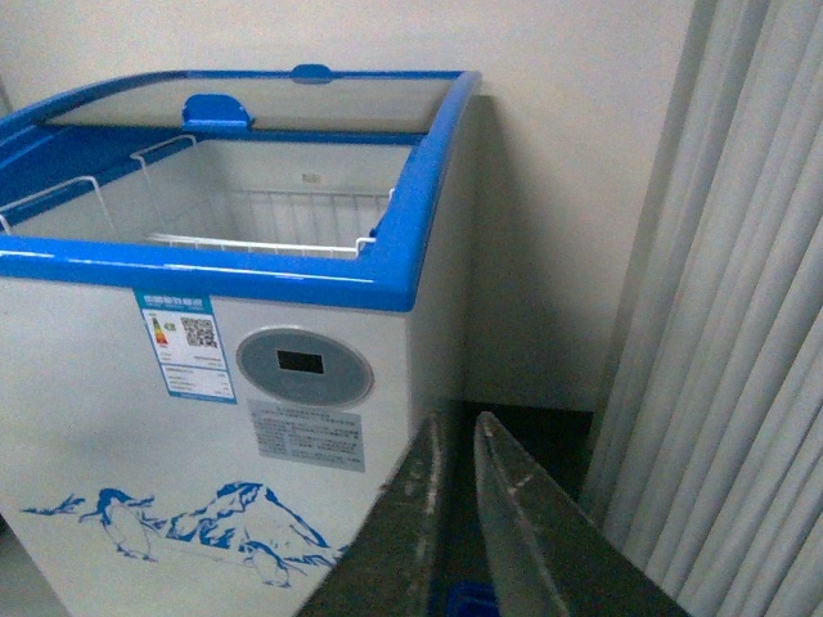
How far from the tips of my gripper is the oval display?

32.2 cm

